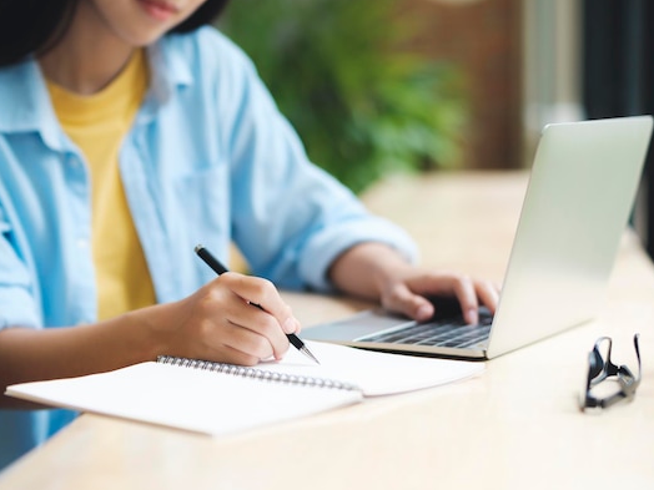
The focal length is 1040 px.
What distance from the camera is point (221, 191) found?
1.54 metres

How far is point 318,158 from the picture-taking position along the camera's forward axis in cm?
479

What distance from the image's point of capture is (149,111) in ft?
4.84

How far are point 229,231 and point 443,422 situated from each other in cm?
87

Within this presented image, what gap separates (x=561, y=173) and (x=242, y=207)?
74cm

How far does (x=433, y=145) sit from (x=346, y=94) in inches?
18.7

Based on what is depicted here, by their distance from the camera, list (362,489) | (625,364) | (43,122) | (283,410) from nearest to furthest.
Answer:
(362,489), (283,410), (625,364), (43,122)

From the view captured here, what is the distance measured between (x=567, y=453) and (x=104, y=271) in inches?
33.7

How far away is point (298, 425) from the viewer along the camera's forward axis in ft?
2.53

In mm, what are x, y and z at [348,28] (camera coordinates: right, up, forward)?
(104, 1038, 4969)

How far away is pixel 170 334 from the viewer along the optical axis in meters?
0.96

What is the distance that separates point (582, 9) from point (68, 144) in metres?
3.06

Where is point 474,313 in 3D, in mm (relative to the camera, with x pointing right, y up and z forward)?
(164, -76, 1151)

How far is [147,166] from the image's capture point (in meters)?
1.46

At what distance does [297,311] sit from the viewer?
4.25ft

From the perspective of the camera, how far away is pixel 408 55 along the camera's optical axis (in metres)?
5.50

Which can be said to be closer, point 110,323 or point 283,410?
point 283,410

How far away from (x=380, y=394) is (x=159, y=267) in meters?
0.66

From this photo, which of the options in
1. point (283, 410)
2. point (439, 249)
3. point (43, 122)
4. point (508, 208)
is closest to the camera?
point (283, 410)

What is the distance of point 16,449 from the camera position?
128 centimetres

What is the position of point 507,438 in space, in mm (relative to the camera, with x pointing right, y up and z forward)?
(129, -139, 746)

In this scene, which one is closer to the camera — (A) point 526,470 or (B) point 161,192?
(A) point 526,470

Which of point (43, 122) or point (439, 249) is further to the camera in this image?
point (439, 249)
